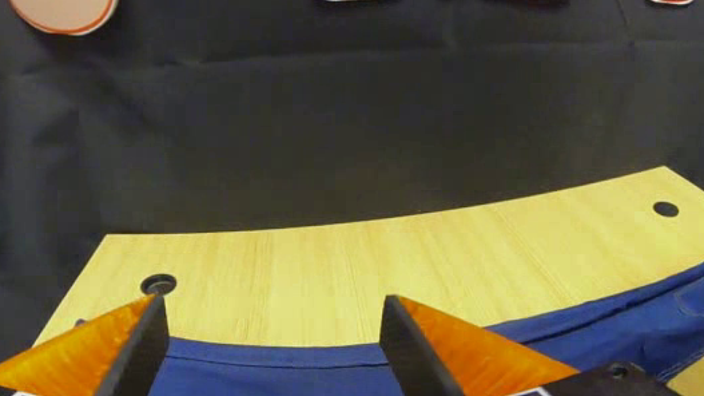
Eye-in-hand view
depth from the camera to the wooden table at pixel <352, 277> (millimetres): 609
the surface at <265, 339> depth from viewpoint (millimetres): 504
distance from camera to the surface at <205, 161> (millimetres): 607
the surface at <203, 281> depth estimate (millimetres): 599
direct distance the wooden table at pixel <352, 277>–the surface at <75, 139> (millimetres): 478
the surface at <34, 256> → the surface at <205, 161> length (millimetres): 405
